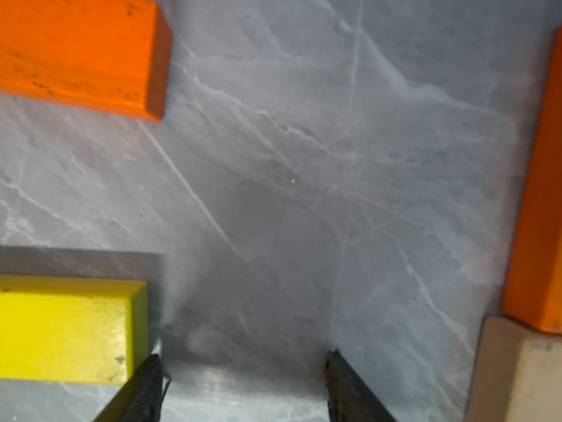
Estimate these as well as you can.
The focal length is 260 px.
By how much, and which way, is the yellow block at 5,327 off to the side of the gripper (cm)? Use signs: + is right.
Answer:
-8.4
